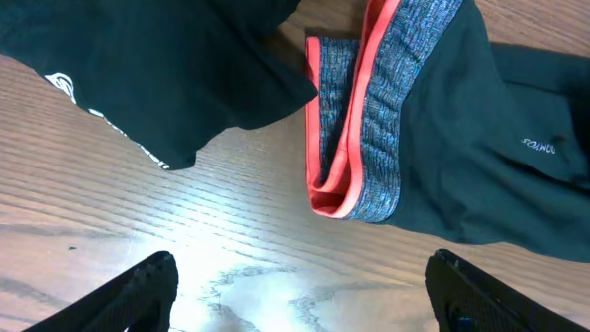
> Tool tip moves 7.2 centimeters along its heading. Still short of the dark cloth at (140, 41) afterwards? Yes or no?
Yes.
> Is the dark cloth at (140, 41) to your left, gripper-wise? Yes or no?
Yes.
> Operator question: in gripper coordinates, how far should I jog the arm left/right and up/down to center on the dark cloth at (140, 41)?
Left: 9.8 centimeters, up: 4.7 centimeters.
